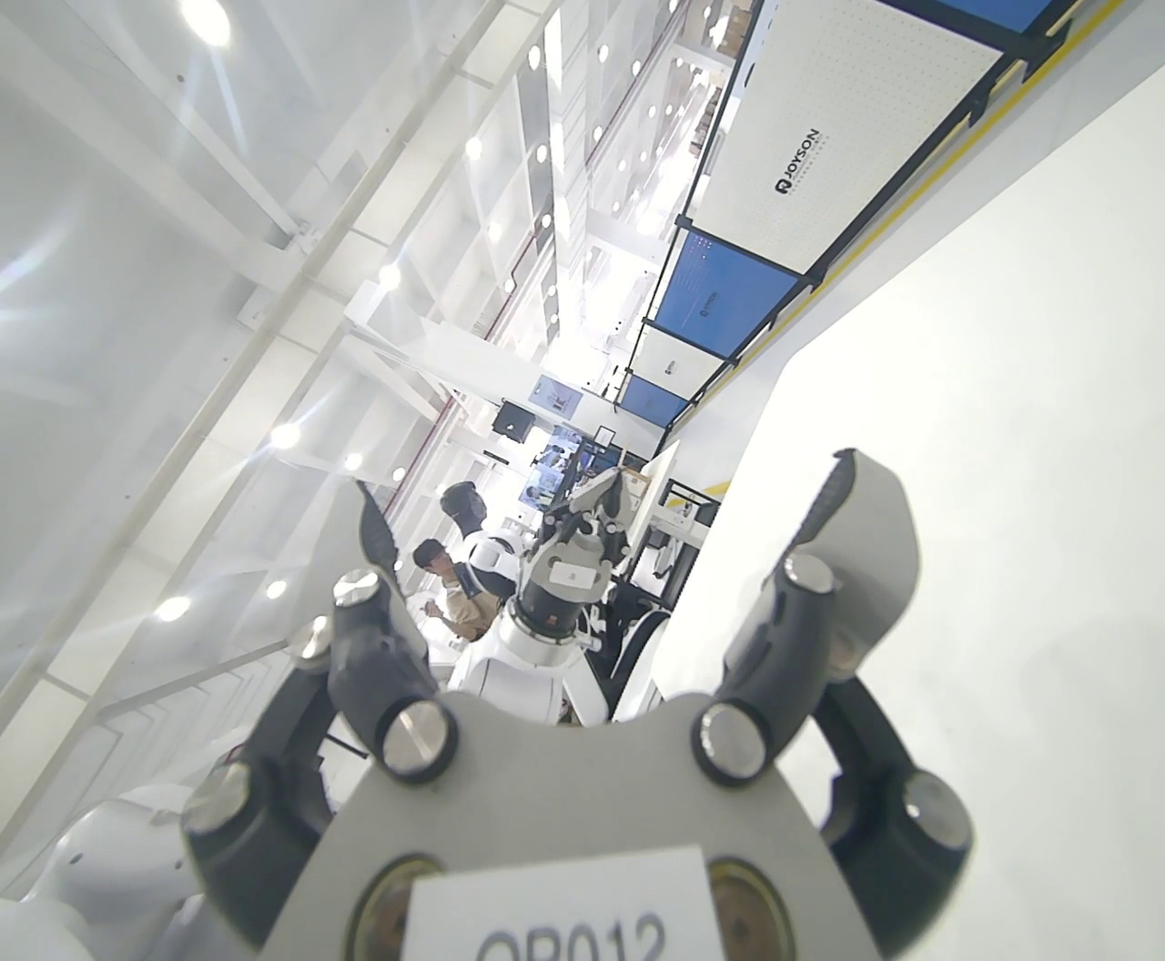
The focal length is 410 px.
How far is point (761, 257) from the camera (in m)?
3.00
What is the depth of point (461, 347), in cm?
582.9
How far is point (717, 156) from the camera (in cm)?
245.8
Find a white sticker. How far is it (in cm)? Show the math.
Pixel: (572, 575)
Edges: (549, 571), (594, 579)
Size in pixels = sqrt((594 - 549)^2 + (579 - 571)^2) = 46 px
Actual size: about 4.0 cm
Depth = focal length * actual size / size in pixels = 410 * 4.0 / 46 = 35.7 cm
